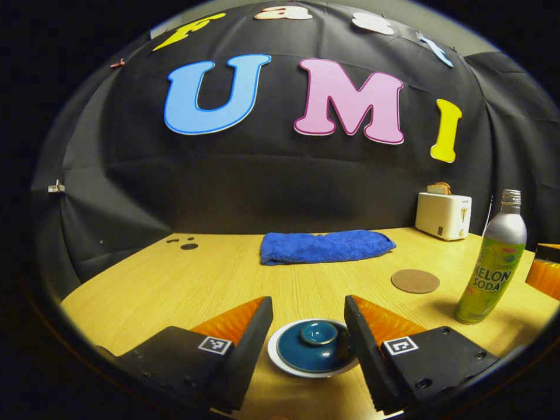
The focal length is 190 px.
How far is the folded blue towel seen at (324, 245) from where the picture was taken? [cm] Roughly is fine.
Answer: about 43 centimetres
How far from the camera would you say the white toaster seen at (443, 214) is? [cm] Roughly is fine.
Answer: about 43 centimetres
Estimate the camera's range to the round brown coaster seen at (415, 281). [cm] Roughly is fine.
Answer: about 24 centimetres
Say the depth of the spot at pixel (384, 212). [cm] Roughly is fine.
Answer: about 58 centimetres
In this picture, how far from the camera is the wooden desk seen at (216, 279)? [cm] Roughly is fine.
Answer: about 32 centimetres
